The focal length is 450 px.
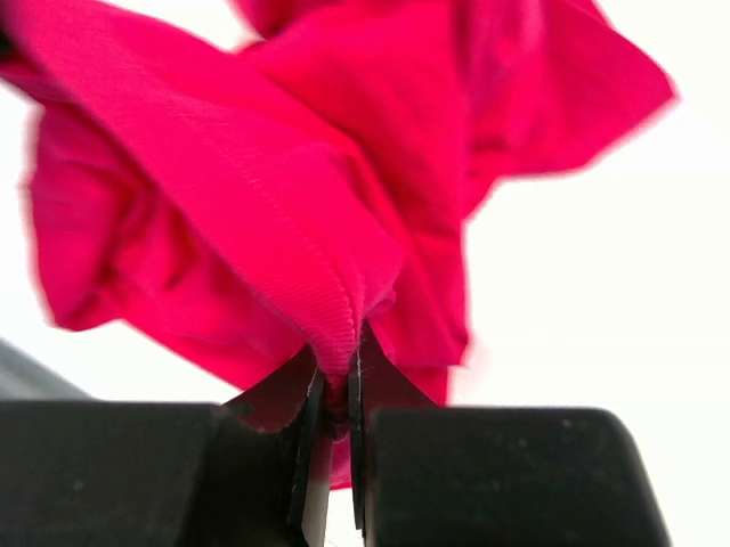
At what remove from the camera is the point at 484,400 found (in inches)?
9.66

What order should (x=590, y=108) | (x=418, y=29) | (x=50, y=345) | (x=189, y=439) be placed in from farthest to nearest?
(x=50, y=345) > (x=590, y=108) > (x=418, y=29) > (x=189, y=439)

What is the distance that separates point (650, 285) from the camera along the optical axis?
0.228 metres

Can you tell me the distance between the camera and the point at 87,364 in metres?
0.290

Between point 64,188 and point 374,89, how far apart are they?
171 millimetres

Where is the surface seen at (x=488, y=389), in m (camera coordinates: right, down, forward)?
(0.068, 0.060, 0.245)

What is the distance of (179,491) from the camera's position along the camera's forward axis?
3.0cm

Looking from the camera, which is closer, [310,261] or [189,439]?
[189,439]

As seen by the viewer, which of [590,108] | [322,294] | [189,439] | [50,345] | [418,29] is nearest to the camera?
[189,439]

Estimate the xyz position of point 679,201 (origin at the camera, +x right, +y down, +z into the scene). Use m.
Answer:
(0.159, -0.040, 0.224)

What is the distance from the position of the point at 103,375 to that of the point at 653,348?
326 mm

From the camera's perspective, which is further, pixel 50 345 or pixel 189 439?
pixel 50 345

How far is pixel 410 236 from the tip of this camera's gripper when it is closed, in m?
0.056

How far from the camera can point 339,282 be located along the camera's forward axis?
0.339 ft

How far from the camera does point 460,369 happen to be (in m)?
0.247

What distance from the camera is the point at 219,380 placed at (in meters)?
0.270

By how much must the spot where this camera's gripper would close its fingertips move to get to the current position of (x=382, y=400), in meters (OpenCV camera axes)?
(0.009, 0.005, -0.068)

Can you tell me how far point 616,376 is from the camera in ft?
0.763

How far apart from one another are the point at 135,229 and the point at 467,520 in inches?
9.42

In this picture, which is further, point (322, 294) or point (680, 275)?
point (680, 275)

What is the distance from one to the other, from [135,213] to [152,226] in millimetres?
15

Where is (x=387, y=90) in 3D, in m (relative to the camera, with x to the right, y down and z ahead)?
(0.007, -0.065, 0.152)

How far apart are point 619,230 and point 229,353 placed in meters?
0.212

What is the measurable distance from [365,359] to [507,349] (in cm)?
15.9

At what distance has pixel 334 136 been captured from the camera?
0.541 feet

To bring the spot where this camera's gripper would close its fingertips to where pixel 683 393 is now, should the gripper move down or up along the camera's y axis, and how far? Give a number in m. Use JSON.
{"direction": "down", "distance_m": 0.042}

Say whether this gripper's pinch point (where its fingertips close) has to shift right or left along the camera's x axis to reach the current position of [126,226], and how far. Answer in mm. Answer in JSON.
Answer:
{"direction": "left", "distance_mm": 118}
